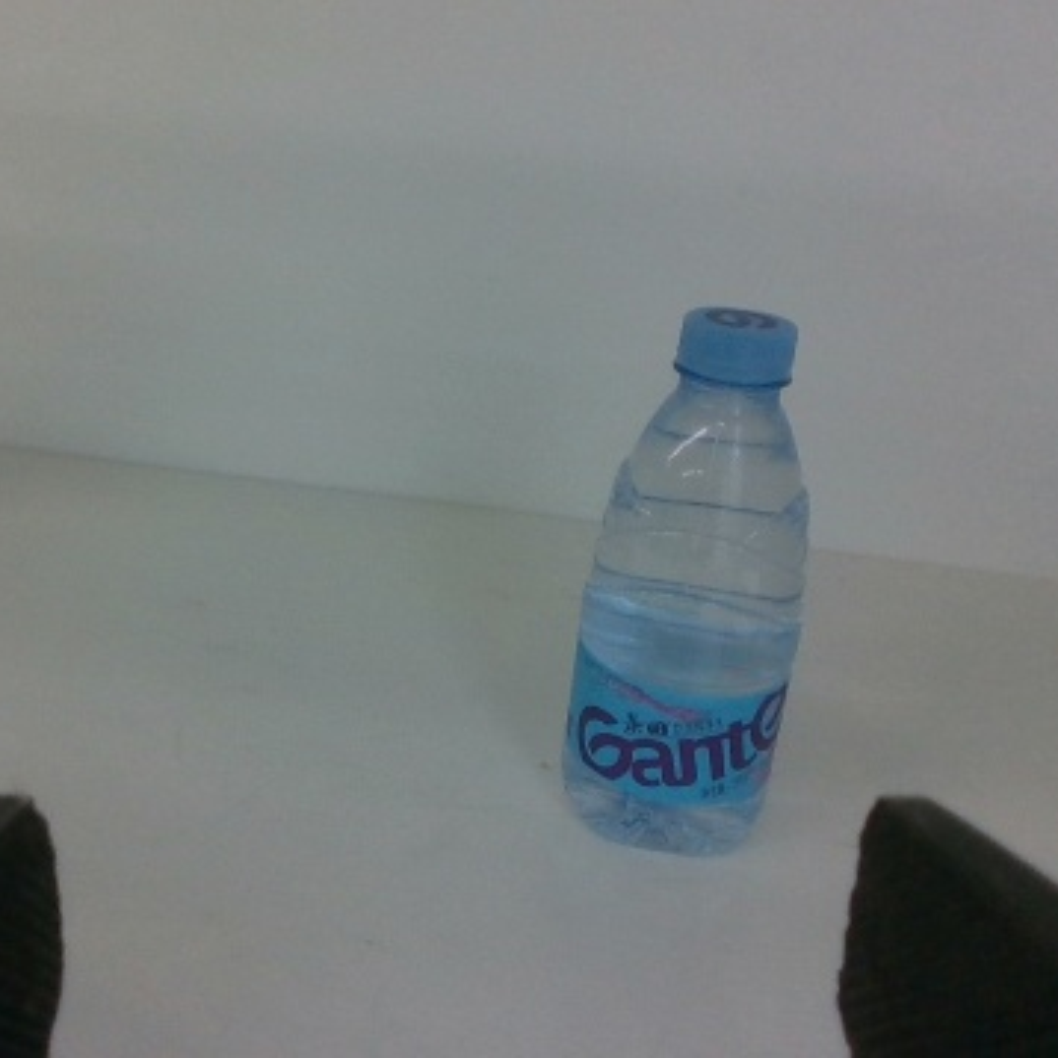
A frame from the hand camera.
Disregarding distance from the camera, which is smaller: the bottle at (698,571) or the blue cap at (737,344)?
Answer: The blue cap
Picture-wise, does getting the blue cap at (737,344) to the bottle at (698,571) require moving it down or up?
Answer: Down
